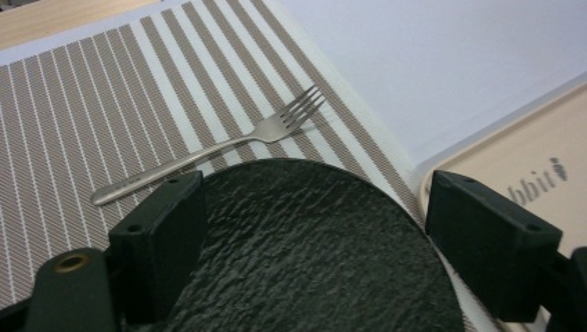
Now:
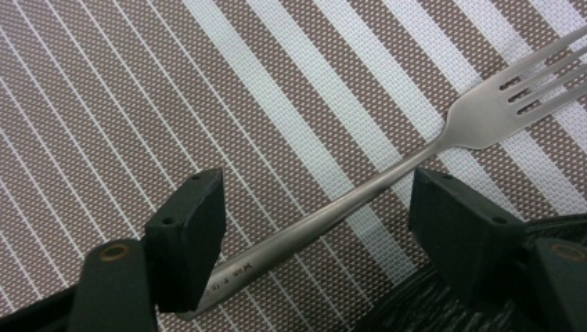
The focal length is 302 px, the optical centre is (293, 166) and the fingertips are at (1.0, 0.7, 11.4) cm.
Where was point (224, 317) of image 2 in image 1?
[118, 208]
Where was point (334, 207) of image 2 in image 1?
[191, 158]
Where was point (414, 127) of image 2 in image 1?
[239, 128]
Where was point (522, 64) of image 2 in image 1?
[289, 104]
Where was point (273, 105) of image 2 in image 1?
[173, 106]
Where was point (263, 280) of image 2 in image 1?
[145, 190]
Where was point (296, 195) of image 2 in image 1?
[173, 149]
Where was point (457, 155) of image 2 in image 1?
[258, 144]
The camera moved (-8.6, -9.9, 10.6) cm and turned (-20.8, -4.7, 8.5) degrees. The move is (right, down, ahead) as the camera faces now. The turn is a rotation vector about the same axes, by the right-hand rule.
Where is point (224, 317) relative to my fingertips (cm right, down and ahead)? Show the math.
Match in image 1: (118, 208)
Lens distortion: small
Corrected for the turn = (118, 208) rotated by (20.8, 4.7, -8.5) degrees = (149, 121)
Parallax in y = 121 - 317 = -196 px
Pixels from centre = 121 - 166 = -45 px
Depth = (focal length × move down - pixels from centre × move ahead) / parallax = (302 × (-9.9) - (-45) × 10.6) / (-196) = (-2989.8 - (-477)) / (-196) = -2512.8 / (-196) = 12.8 cm
Right of the camera = (x - centre x) × depth / focal length = (224 - 293) × 12.8 / 302 = -2.9 cm
Down from the camera = (y - centre y) × depth / focal length = (317 - 166) × 12.8 / 302 = 6.4 cm
From the fingertips = (right, down, depth) - fingertips = (-2.9, 6.4, 12.8) - (1.0, 0.7, 11.4) = (-3.9, 5.7, 1.4) cm
Would closing now pinch that exact spot? no
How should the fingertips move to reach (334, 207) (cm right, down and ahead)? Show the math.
Match in image 1: (191, 158)
Lens distortion: small
Corrected for the turn = (191, 158) rotated by (20.8, 4.7, -8.5) degrees = (204, 59)
Parallax in y = 59 - 207 = -148 px
Pixels from centre = 59 - 166 = -107 px
Depth = (focal length × move down - pixels from centre × move ahead) / parallax = (302 × (-9.9) - (-107) × 10.6) / (-148) = (-2989.8 - (-1134.2)) / (-148) = -1855.6 / (-148) = 12.5 cm
Right of the camera = (x - centre x) × depth / focal length = (334 - 293) × 12.5 / 302 = 1.7 cm
Down from the camera = (y - centre y) × depth / focal length = (207 - 166) × 12.5 / 302 = 1.7 cm
From the fingertips = (right, down, depth) - fingertips = (1.7, 1.7, 12.5) - (1.0, 0.7, 11.4) = (0.7, 1.0, 1.1) cm
Would closing now pinch that exact spot? maybe
